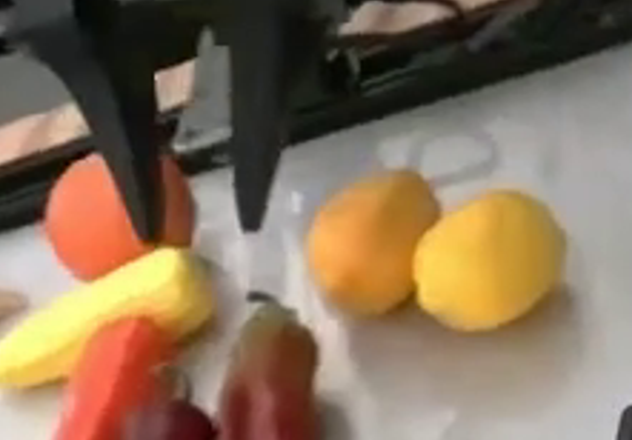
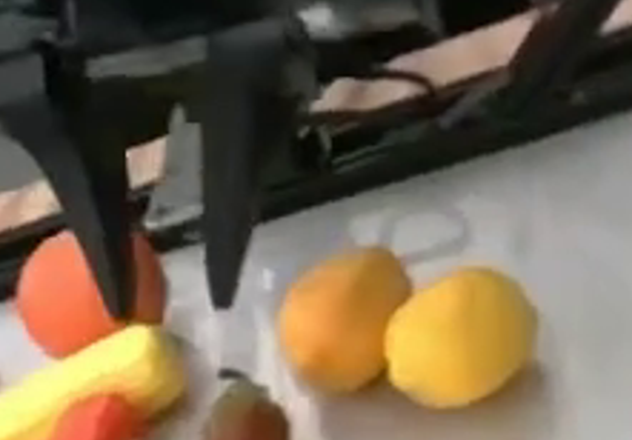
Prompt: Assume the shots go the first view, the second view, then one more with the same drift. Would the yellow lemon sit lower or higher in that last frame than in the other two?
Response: lower

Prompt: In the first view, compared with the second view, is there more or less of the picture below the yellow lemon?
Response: more

